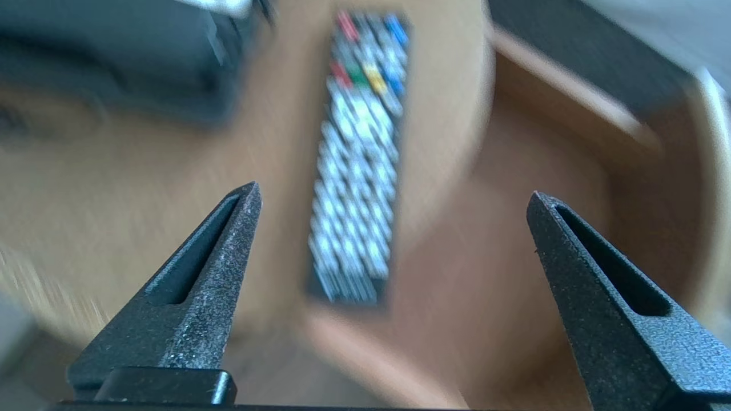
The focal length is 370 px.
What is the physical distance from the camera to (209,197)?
25.2cm

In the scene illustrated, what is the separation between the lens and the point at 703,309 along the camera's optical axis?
23.3 cm

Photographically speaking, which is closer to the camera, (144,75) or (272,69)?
(144,75)

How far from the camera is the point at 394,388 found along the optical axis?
0.277 m

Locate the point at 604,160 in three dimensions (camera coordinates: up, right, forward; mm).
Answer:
(46, 214, 331)

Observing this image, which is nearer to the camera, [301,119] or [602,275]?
[602,275]

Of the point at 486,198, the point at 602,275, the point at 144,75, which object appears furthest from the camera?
the point at 486,198

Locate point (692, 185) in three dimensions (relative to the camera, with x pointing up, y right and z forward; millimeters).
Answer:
(18, 227, 256)

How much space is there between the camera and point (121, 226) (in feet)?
0.818

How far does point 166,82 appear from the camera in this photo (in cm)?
21.7

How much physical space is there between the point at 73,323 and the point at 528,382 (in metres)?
0.341

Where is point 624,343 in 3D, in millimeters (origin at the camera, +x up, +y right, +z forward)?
(-26, 51, 73)

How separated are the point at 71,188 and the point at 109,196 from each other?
0.088 ft

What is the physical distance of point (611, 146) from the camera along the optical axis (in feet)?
1.031

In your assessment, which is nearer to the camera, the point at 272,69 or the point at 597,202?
the point at 272,69

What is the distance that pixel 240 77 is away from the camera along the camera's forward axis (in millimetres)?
252

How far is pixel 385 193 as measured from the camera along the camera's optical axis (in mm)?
233

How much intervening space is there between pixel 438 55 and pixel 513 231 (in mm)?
174

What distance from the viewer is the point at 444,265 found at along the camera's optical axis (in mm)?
345

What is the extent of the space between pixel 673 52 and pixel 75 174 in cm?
70.1

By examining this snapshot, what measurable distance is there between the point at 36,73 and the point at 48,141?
5.0 cm

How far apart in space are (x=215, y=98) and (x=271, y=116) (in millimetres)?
38

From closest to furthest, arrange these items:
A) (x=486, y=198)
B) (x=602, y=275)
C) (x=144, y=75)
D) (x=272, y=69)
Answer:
(x=602, y=275), (x=144, y=75), (x=272, y=69), (x=486, y=198)
